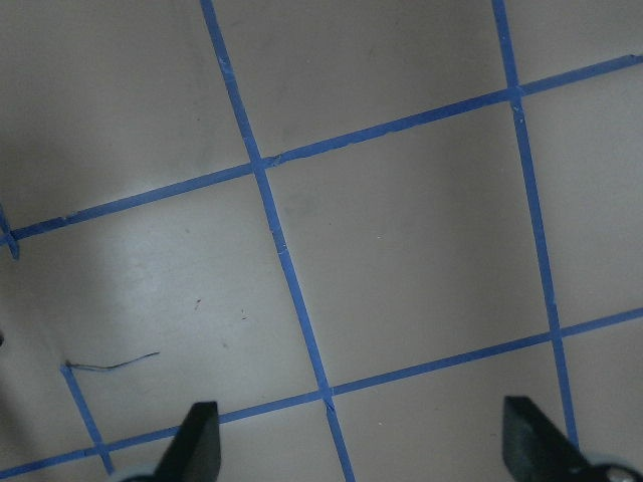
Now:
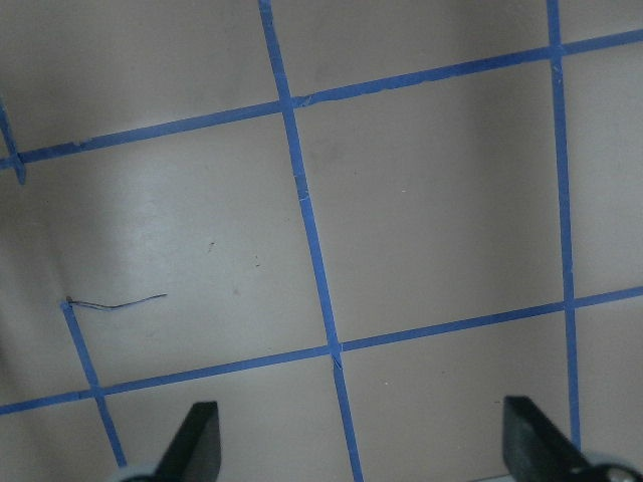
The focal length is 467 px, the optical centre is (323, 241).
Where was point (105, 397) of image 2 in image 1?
[110, 453]
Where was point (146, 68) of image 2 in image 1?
[122, 143]
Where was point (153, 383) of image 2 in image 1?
[154, 437]
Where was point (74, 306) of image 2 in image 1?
[73, 369]
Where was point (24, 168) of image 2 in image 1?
[17, 244]
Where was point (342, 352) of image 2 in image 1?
[333, 396]
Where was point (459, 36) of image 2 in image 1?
[418, 87]
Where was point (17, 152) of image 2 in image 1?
[10, 230]
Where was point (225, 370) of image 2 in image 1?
[222, 420]
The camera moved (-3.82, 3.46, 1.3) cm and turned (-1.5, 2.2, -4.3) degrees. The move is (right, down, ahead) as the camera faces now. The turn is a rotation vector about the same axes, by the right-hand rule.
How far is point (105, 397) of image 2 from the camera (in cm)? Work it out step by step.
Same point in image 1: (110, 453)
Lens distortion: small
Without the rotation = (110, 453) rotated by (1.5, -2.2, 4.3) degrees = (75, 425)
Parallax in x = 75 - 105 = -30 px
Pixels from centre = 75 - 323 = -248 px
Depth = (focal length × move right - pixels from centre × move ahead) / parallax = (467 × (-3.82) - (-248) × 1.3) / (-30) = (-1783.94 - (-322.4)) / (-30) = -1461.54 / (-30) = 48.7 cm
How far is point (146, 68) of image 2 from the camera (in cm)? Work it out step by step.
Same point in image 1: (122, 143)
Lens distortion: small
Without the rotation = (122, 143) rotated by (1.5, -2.2, 4.3) degrees = (108, 112)
Parallax in y = 112 - 68 = 44 px
Pixels from centre = 112 - 241 = -129 px
Depth = (focal length × move down - pixels from centre × move ahead) / parallax = (467 × 3.46 - (-129) × 1.3) / 44 = (1615.82 - (-167.7)) / 44 = 1783.52 / 44 = 40.5 cm
